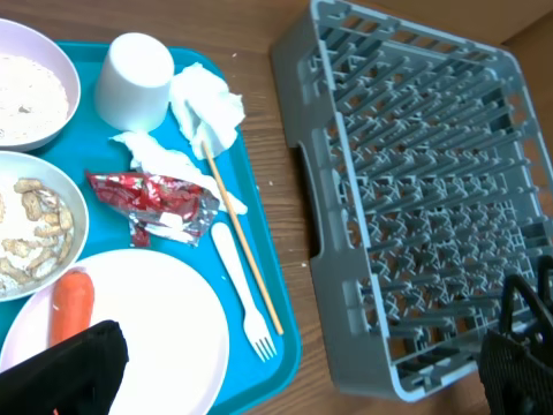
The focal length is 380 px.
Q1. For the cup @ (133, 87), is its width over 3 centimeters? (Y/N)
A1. Y

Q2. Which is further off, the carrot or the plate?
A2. the plate

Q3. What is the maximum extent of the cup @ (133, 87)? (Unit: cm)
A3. about 9.8 centimeters

